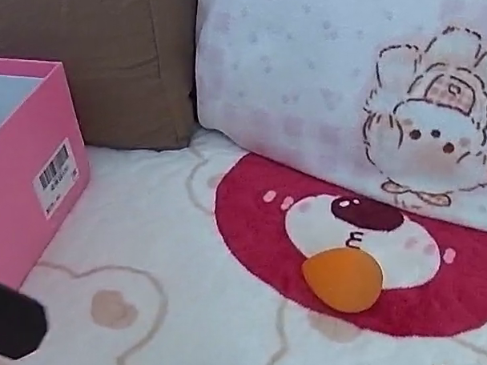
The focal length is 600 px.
(1) Based on the photo, is the orange egg-shaped sponge located at (344, 278) narrow enough to grip with fingers that open to 2 centimeters?
a. No b. Yes
Solution: a.
(2) Which way should someone move the orange egg-shaped sponge located at (344, 278) so it appears centred left-to-right in the photo, with the camera unchanged?
a. right b. left
Solution: b.
